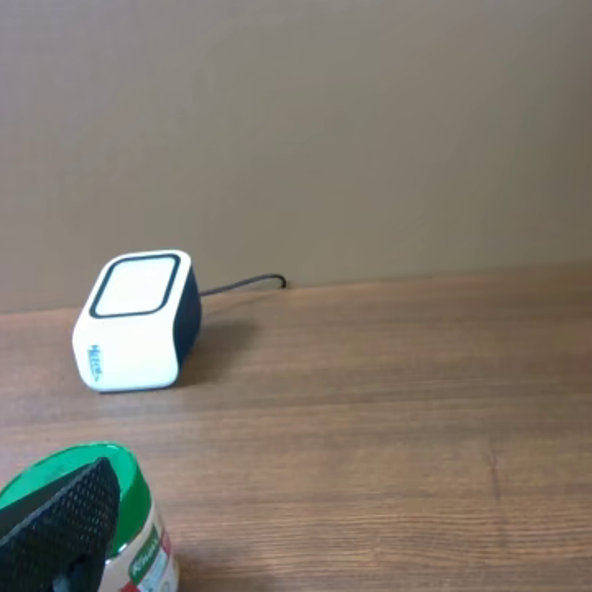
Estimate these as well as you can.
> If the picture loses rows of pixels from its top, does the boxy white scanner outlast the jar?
no
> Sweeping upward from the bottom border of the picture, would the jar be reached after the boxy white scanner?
no
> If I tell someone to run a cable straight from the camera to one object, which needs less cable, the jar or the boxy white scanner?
the jar
